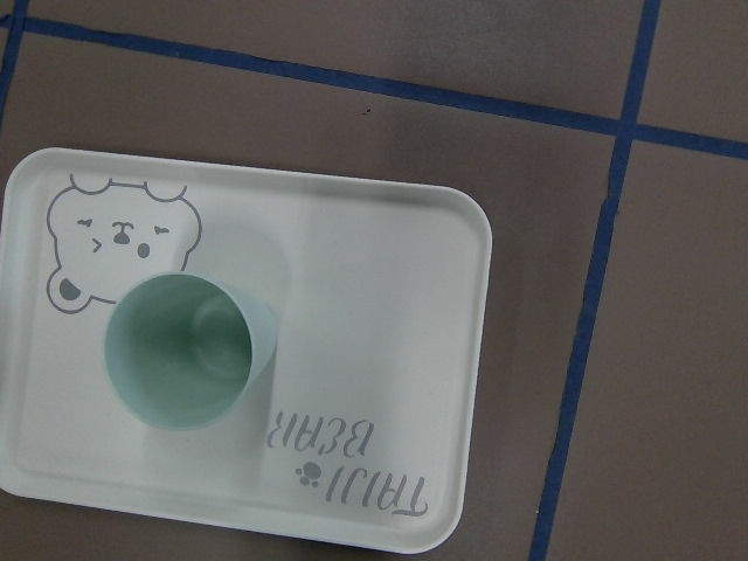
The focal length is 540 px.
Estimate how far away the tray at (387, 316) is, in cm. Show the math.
Real size: about 22.2 cm
Opposite edges: (216, 524), (253, 169)
Size in the image = sqrt((253 - 216)^2 + (524 - 169)^2) = 357 px
Depth = focal length * real size / size in the image = 540 * 22.2 / 357 = 33.6 cm
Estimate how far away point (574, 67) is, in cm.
33.2
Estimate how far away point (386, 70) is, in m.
0.340
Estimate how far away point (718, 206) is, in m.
0.326
